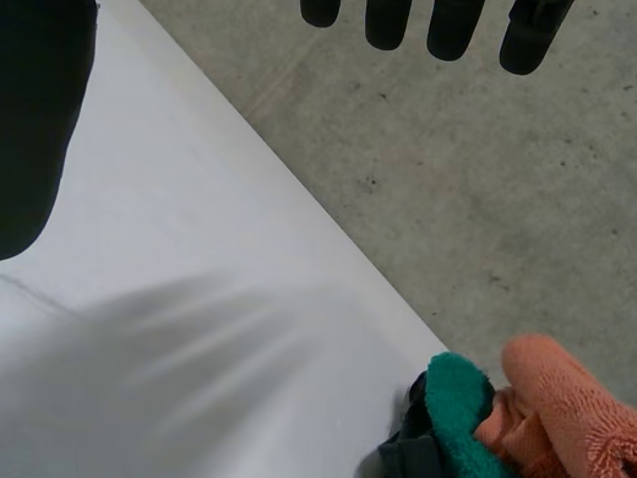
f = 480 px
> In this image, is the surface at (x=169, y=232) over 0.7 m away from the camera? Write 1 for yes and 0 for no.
0
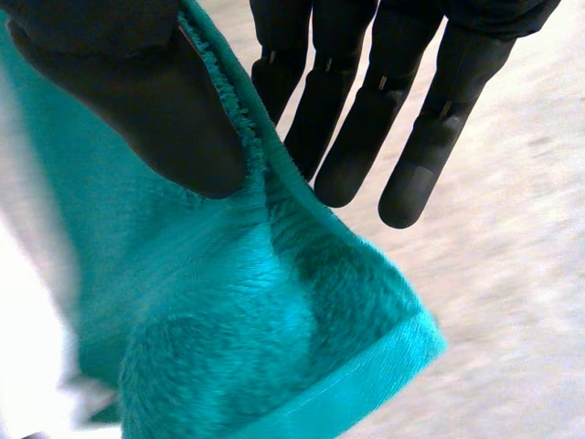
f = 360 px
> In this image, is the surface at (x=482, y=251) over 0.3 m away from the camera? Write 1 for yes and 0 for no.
1
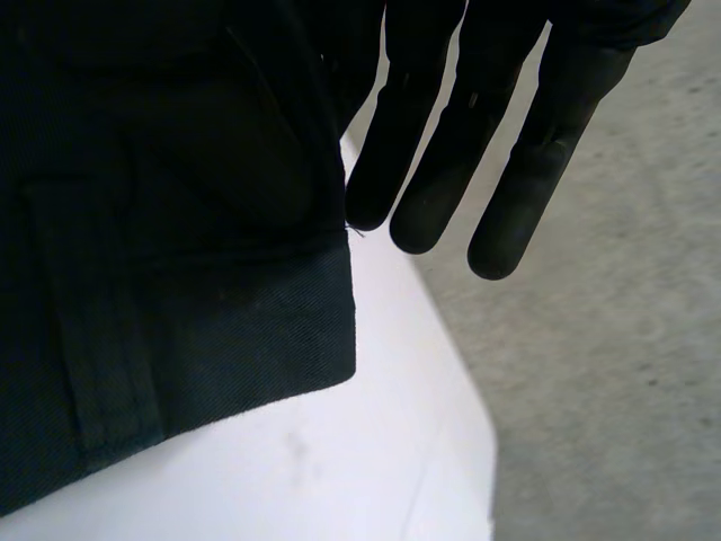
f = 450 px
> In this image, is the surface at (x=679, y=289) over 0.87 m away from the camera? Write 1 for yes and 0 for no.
0
